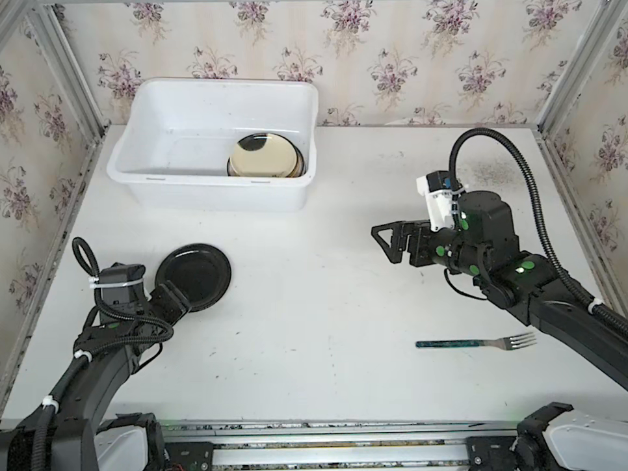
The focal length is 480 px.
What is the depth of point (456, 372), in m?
0.862
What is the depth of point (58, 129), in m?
1.104
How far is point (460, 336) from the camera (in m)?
0.881
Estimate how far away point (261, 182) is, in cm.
93.4
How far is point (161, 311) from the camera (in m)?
0.787
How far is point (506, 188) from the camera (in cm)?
112.8
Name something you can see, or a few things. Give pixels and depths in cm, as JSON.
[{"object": "cream plate with black patch", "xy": [257, 155], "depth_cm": 110.3}, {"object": "white plastic bin", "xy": [171, 151], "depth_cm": 119.0}, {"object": "fork with green handle", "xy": [517, 340], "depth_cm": 87.2}]
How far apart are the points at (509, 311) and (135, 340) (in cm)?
49.4
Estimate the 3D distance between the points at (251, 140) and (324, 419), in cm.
59.9
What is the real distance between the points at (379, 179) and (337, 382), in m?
0.482
